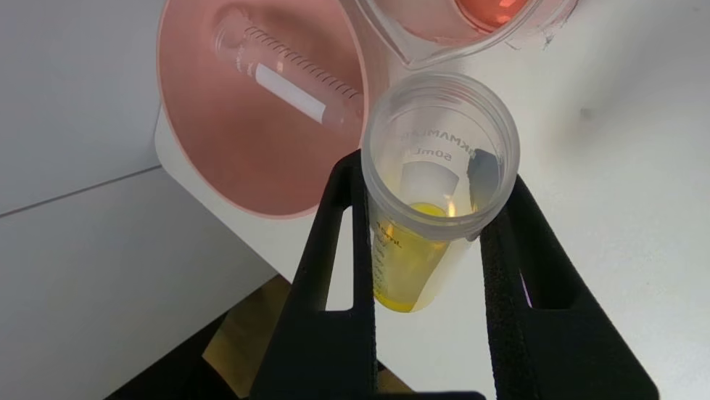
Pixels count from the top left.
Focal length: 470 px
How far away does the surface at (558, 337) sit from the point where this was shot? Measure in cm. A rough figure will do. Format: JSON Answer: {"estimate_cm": 7}
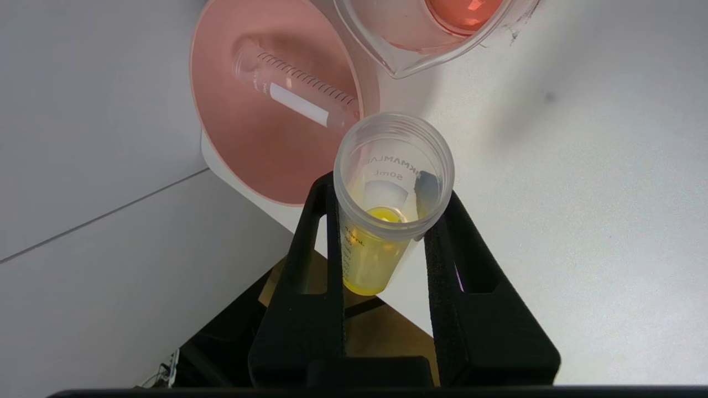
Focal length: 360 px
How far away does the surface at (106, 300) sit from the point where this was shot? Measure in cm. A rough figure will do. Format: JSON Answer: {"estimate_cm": 42}
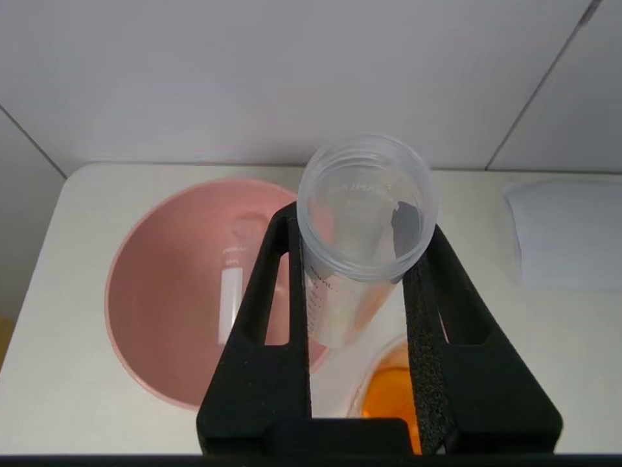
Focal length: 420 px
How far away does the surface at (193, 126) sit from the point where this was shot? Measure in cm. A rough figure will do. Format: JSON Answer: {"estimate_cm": 34}
